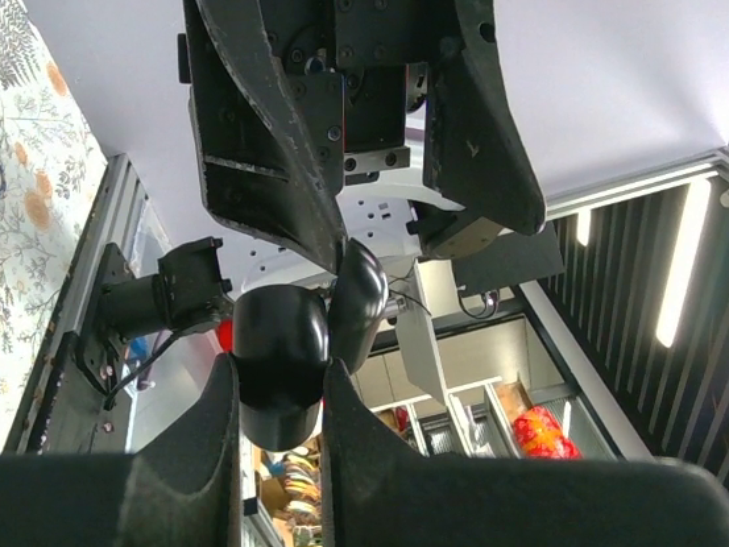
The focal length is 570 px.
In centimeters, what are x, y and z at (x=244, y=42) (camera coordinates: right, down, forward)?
(-4.0, -7.6, 18.5)

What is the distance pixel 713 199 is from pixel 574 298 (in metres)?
1.801

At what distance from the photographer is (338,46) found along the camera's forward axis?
0.222 metres

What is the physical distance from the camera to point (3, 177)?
1.508ft

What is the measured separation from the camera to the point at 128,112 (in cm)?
76.7

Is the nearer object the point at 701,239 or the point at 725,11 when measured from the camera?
the point at 725,11

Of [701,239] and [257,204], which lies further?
[701,239]

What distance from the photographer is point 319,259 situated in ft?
0.579

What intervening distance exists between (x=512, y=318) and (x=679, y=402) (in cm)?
146.6

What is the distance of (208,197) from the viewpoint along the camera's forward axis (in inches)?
8.51

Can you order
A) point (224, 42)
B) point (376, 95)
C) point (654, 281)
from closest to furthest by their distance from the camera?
point (224, 42) < point (376, 95) < point (654, 281)

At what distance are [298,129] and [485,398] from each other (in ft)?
15.601

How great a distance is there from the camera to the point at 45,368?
1.477ft

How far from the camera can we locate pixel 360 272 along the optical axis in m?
0.165

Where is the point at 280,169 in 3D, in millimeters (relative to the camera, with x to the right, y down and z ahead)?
(-29, -35, 192)

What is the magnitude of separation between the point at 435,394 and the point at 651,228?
287.6 cm

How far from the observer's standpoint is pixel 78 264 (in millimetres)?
575

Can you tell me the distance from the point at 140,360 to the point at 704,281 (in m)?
3.370

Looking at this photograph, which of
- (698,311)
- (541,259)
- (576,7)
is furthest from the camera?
(698,311)

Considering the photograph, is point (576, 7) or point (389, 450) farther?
point (576, 7)

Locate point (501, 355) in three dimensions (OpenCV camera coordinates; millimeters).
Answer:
(1129, 686, 4888)

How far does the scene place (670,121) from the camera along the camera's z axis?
0.967 meters

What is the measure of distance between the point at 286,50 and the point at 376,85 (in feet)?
0.141
